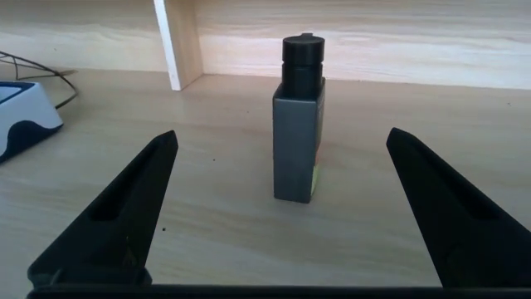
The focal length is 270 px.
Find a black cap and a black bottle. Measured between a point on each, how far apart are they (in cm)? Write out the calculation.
Black cap: at (303, 46), depth ≈ 19.2 cm
Black bottle: at (299, 94), depth ≈ 20.5 cm
Difference across the image ≈ 3.1 cm
Depth difference = 20.5 - 19.2 = 1.3 cm
Total distance = sqrt(difference across the image^2 + depth difference^2) = sqrt(3.1^2 + 1.3^2) = 3.4 cm
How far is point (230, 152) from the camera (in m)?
0.327
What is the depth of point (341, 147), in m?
0.330
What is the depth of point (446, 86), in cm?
46.1
